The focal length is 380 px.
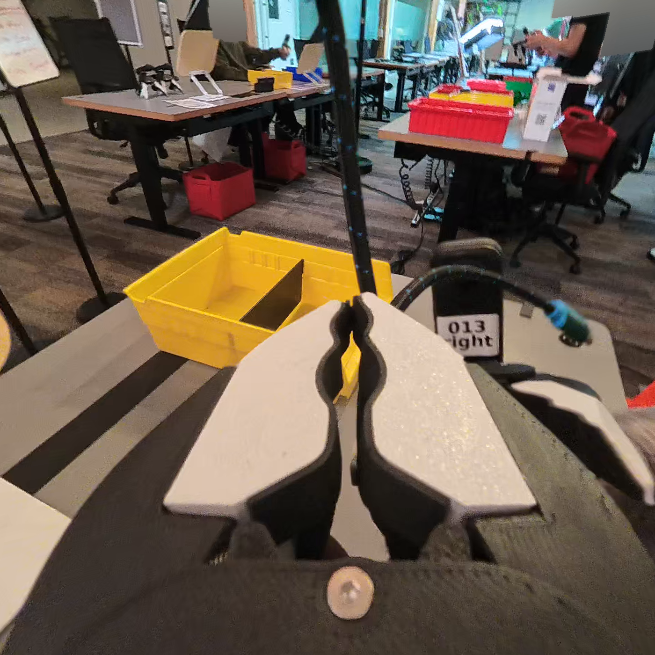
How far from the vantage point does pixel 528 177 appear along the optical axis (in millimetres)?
2113

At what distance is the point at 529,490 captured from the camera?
6.2cm

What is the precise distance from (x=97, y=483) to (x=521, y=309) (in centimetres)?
64.3

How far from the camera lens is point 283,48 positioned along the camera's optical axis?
3.94 meters

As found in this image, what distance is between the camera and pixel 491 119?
1.45 m

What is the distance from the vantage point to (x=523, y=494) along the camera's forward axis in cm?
6.2

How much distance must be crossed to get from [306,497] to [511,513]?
0.04 metres

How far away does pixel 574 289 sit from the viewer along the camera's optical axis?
2.11m

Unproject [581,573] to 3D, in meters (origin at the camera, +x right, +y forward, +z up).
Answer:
(0.037, 0.051, -0.036)

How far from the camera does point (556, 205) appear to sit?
2932 millimetres

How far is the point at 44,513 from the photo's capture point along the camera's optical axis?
36.5cm

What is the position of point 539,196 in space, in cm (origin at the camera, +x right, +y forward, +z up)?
(125.8, 212.1, 76.2)

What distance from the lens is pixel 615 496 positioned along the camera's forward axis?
0.33m

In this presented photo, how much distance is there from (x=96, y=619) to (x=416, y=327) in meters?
0.09

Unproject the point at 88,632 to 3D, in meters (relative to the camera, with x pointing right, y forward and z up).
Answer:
(-0.030, 0.050, -0.039)
